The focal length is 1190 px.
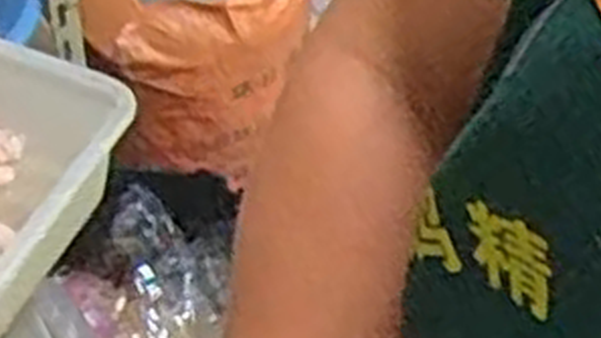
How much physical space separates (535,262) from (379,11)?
0.112 m

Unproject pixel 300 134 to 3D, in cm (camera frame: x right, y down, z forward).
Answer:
(0.0, -1.2, 41.3)

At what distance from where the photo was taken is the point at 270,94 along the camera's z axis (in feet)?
4.699

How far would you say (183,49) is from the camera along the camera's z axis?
53.24 inches

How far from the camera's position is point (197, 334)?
49.94 inches

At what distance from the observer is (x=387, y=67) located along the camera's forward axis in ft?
1.323

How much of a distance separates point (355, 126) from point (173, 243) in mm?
908

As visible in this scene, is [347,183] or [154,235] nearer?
[347,183]

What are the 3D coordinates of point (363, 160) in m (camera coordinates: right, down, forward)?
(0.021, -0.003, 0.412)

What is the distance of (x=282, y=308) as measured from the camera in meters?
0.433

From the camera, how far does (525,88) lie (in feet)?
0.993

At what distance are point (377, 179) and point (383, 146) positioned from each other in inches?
0.45

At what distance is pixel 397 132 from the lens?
411 mm

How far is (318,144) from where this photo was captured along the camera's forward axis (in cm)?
41.2

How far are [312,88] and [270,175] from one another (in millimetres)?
35

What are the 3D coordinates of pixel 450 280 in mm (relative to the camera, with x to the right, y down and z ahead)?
(44, 33, 363)

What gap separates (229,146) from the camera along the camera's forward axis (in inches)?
56.51

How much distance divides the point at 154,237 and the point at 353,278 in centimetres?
88.1

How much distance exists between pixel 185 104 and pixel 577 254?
1102 millimetres
